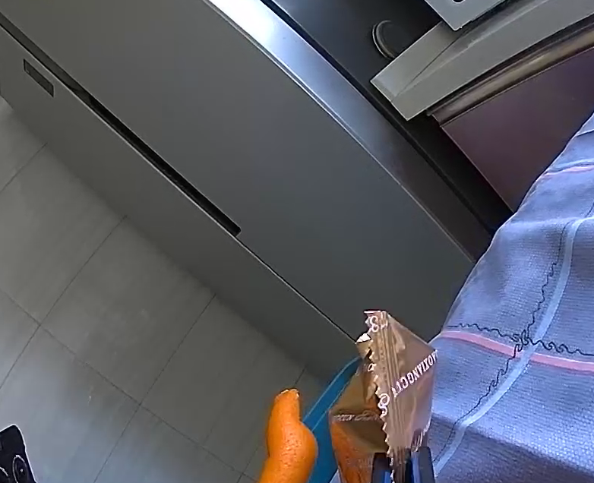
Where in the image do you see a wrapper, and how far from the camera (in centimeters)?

(389, 396), 10.6 cm

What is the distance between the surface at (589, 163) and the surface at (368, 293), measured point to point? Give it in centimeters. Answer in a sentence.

My estimate is 70.9 cm.

